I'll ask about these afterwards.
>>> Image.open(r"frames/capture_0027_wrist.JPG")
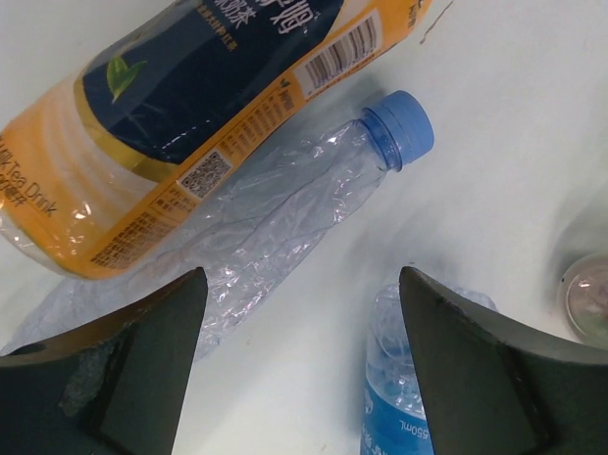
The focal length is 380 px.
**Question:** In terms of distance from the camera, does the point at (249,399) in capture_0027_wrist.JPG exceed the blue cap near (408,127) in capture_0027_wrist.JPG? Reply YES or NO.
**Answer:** YES

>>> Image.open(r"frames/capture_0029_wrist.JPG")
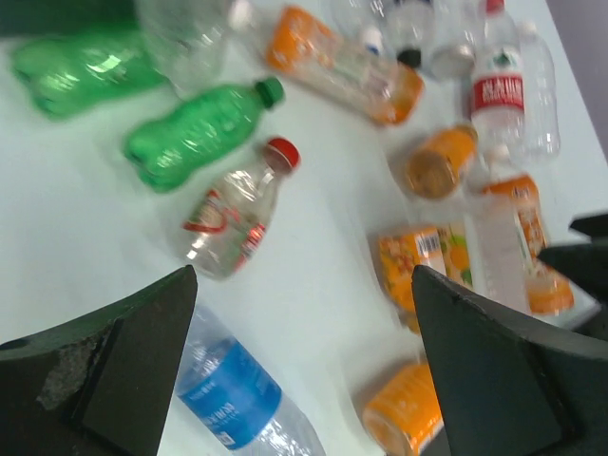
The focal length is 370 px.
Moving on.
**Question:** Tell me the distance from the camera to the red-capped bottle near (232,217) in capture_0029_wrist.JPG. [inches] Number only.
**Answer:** 12.8

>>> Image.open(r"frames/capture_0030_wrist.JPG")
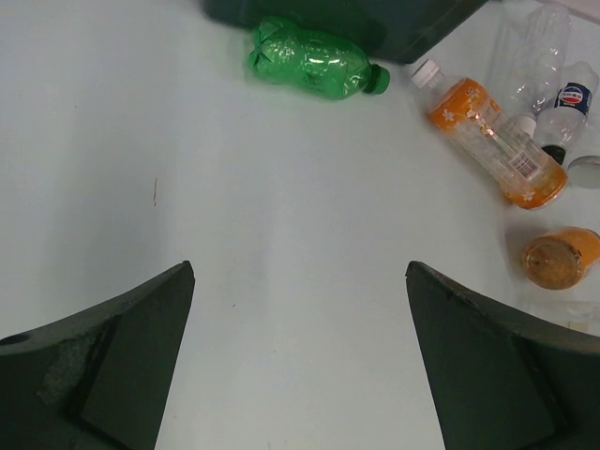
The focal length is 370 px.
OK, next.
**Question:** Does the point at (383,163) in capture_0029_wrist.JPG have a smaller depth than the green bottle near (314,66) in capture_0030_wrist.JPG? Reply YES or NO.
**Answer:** NO

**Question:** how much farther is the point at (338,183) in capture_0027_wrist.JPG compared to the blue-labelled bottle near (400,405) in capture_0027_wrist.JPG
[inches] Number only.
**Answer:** 1.1

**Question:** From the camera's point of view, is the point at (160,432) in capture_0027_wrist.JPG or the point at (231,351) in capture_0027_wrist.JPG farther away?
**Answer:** point at (231,351) in capture_0027_wrist.JPG

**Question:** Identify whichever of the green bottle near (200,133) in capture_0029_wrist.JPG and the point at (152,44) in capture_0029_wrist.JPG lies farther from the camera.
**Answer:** green bottle near (200,133) in capture_0029_wrist.JPG

